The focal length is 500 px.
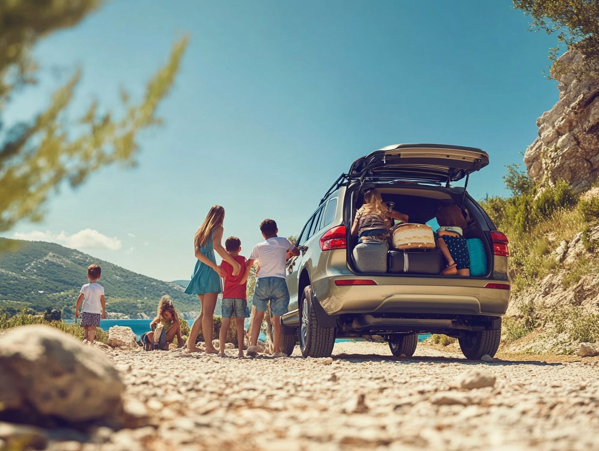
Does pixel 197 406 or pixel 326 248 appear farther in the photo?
pixel 326 248

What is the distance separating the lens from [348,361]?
559 centimetres

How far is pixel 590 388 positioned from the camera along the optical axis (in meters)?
3.42

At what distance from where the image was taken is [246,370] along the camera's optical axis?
4.49 meters

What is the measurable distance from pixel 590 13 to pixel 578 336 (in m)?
11.0

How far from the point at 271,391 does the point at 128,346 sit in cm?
965

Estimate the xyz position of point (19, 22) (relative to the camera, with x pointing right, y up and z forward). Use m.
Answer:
(-1.11, 0.80, 1.99)

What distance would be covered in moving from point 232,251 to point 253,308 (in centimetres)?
88

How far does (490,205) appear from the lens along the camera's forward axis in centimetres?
2105

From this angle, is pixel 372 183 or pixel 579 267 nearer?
pixel 372 183

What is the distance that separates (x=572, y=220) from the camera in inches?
547

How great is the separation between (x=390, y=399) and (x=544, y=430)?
929 mm

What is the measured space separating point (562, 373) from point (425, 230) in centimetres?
200

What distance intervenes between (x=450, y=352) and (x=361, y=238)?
7.65 meters

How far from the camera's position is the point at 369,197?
6.19m

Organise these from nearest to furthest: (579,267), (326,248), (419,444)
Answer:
(419,444), (326,248), (579,267)

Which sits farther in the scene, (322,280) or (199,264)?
(199,264)

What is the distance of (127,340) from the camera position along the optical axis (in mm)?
12258

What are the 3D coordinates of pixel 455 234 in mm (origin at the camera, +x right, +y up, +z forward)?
(1926, -111, 6211)

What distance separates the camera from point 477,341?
652 cm

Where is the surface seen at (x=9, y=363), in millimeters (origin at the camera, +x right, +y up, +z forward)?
(-1188, -568, 2068)

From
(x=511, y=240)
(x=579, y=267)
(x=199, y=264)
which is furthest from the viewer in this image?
(x=511, y=240)

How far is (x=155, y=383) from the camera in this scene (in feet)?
10.8
